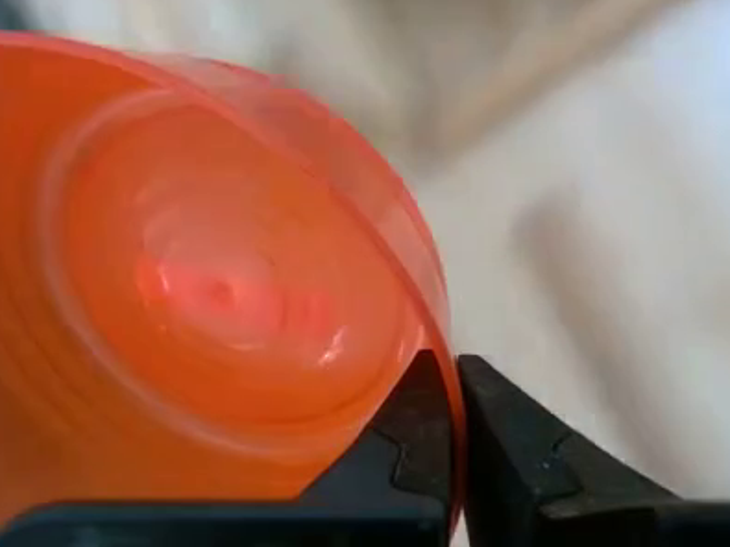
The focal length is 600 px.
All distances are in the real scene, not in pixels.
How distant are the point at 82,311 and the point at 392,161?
0.188 meters

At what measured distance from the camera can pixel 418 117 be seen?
0.947ft

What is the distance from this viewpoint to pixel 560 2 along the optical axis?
24.7cm

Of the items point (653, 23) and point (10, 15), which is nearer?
point (653, 23)

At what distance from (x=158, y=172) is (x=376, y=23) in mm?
203

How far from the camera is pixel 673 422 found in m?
0.249

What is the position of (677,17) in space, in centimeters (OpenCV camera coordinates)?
(12.1, -9.9, 22.4)

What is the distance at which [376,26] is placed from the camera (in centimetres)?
29.3

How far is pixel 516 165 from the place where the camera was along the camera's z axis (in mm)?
266

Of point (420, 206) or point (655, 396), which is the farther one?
point (420, 206)

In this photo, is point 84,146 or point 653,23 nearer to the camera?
point 84,146

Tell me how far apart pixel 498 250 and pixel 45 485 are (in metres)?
0.205

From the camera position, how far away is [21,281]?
13.7 cm

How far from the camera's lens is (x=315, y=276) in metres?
0.124

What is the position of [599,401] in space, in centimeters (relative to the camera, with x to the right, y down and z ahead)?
(10.7, 5.9, 26.5)

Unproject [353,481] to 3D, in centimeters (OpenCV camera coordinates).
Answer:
(-0.1, 2.2, 6.2)

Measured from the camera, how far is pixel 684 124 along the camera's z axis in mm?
230

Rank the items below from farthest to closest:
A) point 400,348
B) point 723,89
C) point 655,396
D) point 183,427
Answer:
point 655,396 → point 723,89 → point 183,427 → point 400,348

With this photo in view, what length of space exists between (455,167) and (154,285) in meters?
0.181

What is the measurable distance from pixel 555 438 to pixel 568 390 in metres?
0.217

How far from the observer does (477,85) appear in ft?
0.886

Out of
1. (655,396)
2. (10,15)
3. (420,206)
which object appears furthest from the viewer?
(10,15)

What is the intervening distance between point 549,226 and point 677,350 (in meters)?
0.075
